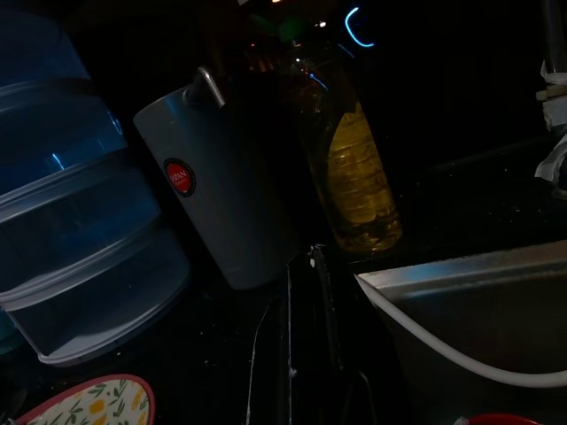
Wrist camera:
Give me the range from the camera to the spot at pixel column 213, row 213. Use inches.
16.5
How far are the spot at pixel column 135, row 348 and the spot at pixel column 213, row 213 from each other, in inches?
7.5
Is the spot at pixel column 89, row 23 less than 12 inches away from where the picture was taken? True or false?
False
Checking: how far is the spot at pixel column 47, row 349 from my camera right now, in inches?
18.6
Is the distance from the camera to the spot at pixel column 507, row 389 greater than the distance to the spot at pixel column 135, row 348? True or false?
False
